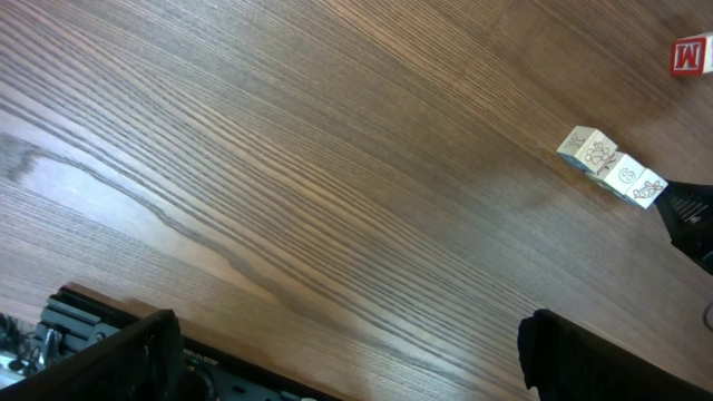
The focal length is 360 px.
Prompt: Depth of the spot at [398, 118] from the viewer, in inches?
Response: Maybe 13.0 in.

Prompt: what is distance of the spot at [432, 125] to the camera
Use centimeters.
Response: 33.5 cm from the camera.

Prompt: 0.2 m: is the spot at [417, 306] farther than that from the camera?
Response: yep

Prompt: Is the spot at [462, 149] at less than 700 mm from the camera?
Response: yep

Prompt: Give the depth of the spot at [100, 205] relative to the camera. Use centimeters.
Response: About 33.4 cm.

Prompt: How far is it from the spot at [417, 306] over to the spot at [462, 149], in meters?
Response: Close to 0.174 m.

